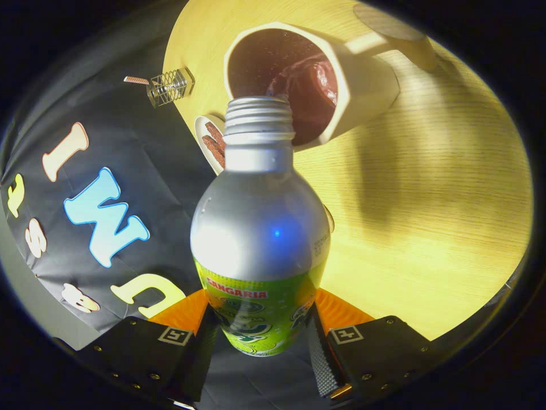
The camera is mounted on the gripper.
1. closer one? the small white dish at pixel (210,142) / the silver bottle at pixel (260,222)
the silver bottle
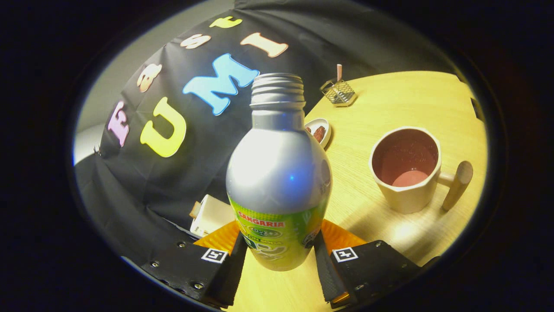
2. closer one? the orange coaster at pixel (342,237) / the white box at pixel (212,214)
the orange coaster
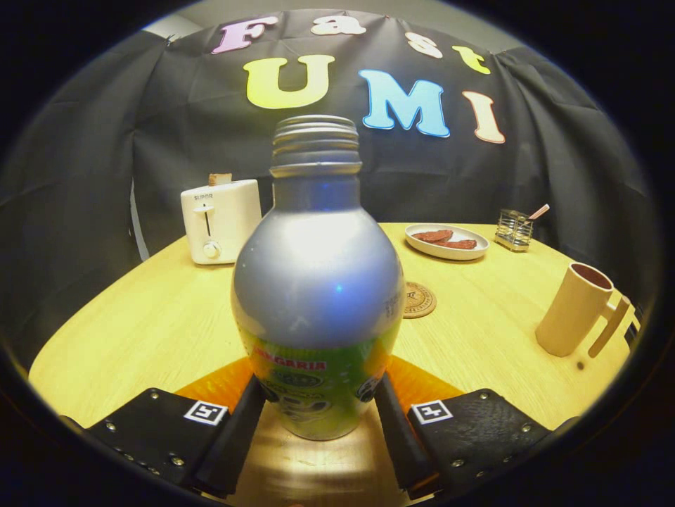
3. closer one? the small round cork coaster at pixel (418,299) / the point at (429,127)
the small round cork coaster at pixel (418,299)
